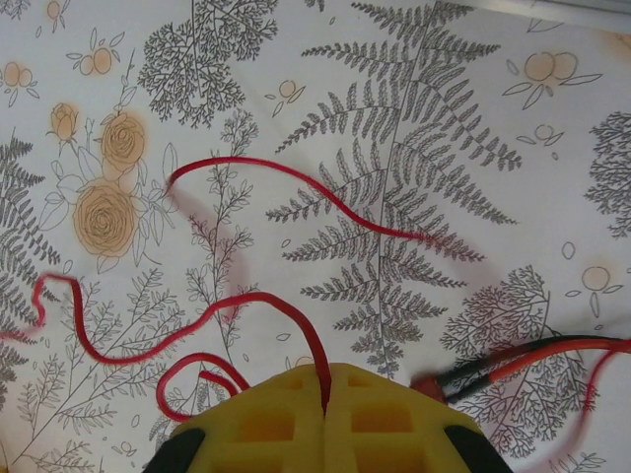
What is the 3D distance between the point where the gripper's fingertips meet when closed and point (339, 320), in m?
0.075

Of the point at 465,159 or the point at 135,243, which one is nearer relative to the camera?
the point at 465,159

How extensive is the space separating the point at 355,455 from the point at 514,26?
158 millimetres

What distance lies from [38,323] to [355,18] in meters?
0.229

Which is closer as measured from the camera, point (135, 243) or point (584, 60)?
point (584, 60)

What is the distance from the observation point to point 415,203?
6.18 inches

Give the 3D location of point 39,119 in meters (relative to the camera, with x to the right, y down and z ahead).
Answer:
(-0.151, -0.063, 0.206)

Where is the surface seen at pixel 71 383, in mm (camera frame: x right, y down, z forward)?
(-136, 82, 210)

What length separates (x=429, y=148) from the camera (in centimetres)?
15.4

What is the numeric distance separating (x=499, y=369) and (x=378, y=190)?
0.086 m

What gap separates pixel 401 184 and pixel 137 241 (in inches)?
5.23

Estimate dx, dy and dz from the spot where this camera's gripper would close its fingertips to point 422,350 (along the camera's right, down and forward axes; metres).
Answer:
(0.042, 0.012, 0.066)

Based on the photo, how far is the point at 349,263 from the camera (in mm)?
165

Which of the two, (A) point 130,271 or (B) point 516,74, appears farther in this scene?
(A) point 130,271

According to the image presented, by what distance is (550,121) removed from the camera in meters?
0.142

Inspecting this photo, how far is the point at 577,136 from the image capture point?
14.0cm

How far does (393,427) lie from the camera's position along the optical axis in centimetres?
7.3

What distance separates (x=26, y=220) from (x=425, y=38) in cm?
22.6

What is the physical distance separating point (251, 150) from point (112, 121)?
0.079 m

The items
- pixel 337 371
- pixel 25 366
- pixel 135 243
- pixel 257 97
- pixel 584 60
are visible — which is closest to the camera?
pixel 337 371

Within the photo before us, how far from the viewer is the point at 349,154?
16.3cm

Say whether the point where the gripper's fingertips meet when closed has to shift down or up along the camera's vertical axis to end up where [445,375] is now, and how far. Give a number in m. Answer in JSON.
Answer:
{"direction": "down", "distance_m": 0.022}

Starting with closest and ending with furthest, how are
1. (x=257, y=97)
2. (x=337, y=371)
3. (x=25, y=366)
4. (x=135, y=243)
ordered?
(x=337, y=371) < (x=257, y=97) < (x=135, y=243) < (x=25, y=366)

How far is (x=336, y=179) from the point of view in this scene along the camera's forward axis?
16.5cm

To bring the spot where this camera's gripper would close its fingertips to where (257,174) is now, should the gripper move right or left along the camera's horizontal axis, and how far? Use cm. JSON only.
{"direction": "left", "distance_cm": 2.9}

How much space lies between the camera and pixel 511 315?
149 mm

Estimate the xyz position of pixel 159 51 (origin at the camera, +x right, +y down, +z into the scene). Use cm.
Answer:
(-7.7, -8.9, 18.5)
